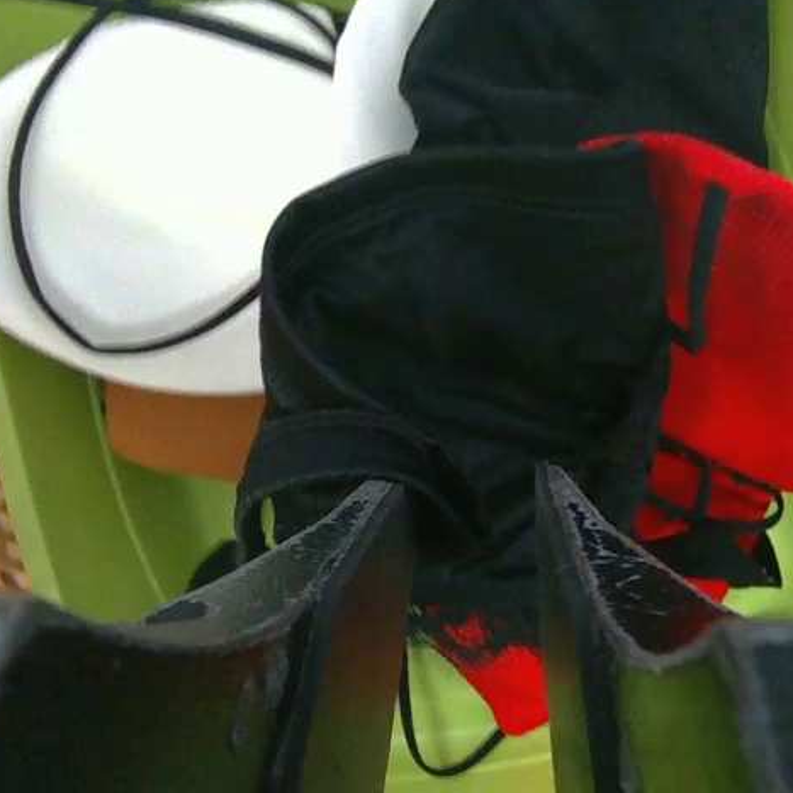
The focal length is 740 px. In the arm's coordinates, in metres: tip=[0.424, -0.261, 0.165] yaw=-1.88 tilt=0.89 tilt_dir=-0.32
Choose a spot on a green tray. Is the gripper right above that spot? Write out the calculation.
Green tray: at (119, 525)
Going straight down, the gripper lands at: (480, 454)
Offset right in the image ≈ -0.127 m
Offset up in the image ≈ -0.032 m
Image right, in the arm's axes = (cos(yaw), sin(yaw)) = (cos(-1.88), sin(-1.88)) = (-0.304, -0.953)
Image up, in the arm's axes = (-sin(yaw), cos(yaw)) = (0.953, -0.304)
Move = offset right × image right + offset up × image up = -0.127 × (-0.304, -0.953) + (-0.032) × (0.953, -0.304) = (0.008, 0.131) m
Goal = tip + move = (0.424, -0.261) + (0.008, 0.131) = (0.432, -0.130) m
Length of the move = √(0.008² + 0.131²) = 0.131 m
Lined up (within 0.02 m)? 0.131 ≥ 0.02, so no
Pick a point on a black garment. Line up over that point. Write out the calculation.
Black garment: at (554, 61)
Going straight down, the gripper lands at: (480, 454)
Offset right in the image ≈ 0.021 m
Offset up in the image ≈ 0.119 m
Image right, in the arm's axes = (cos(yaw), sin(yaw)) = (cos(-1.88), sin(-1.88)) = (-0.304, -0.953)
Image up, in the arm's axes = (-sin(yaw), cos(yaw)) = (0.953, -0.304)
Move = offset right × image right + offset up × image up = 0.021 × (-0.304, -0.953) + 0.119 × (0.953, -0.304) = (0.107, -0.056) m
Goal = tip + move = (0.424, -0.261) + (0.107, -0.056) = (0.531, -0.317) m
Length of the move = √(0.107² + (-0.056)²) = 0.121 m
Lined up to begin with (within 0.02 m)? 0.121 ≥ 0.02, so no
